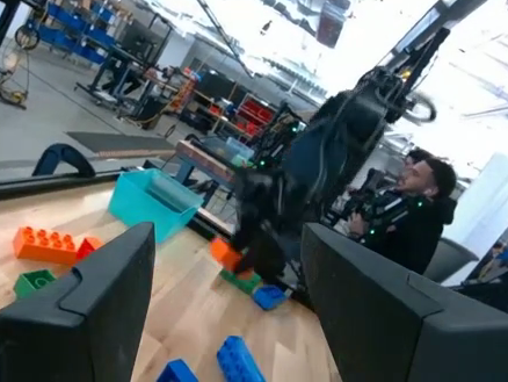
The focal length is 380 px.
fingertips to the blue block at x=238, y=365 along approach axis:
215 mm
the blue block at x=238, y=365 up/down from approach axis (gripper frame):
275 mm down
gripper lateral delta to the blue block at x=238, y=365:
30 mm right
